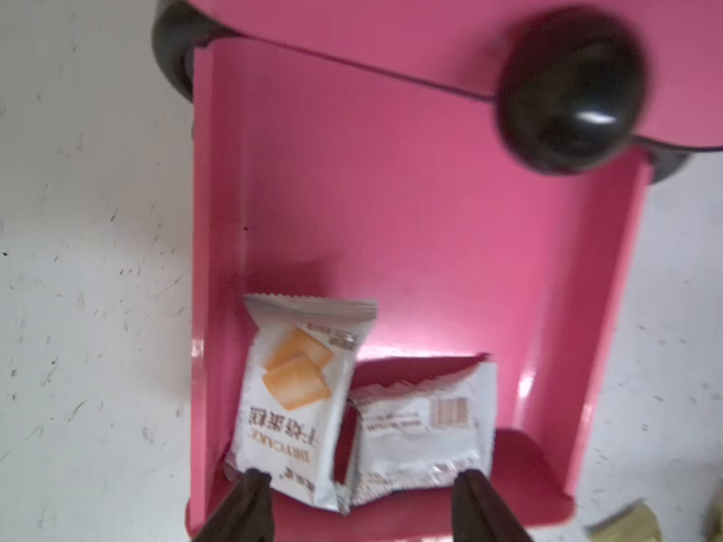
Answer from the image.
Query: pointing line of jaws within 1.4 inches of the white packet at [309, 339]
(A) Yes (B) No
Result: A
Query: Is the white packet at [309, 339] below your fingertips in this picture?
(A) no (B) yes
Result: A
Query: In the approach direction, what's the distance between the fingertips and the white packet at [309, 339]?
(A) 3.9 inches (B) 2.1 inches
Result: B
